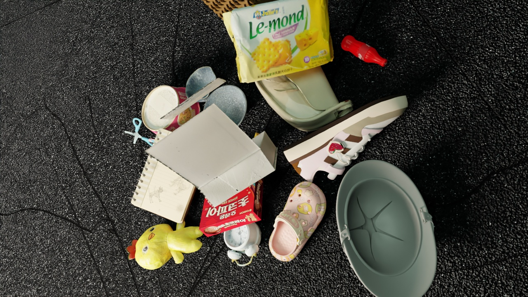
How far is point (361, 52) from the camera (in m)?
0.875
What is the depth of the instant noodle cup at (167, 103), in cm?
111.5
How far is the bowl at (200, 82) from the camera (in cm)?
107.9
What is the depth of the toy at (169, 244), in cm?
100.7
